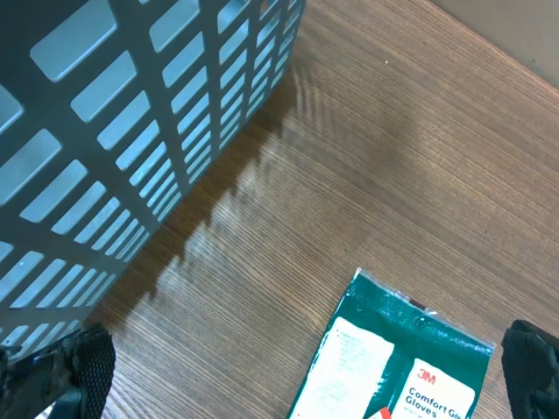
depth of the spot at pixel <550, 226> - 35.6 cm
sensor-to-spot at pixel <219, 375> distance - 30.1 cm
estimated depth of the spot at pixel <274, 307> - 31.9 cm
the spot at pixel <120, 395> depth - 29.4 cm
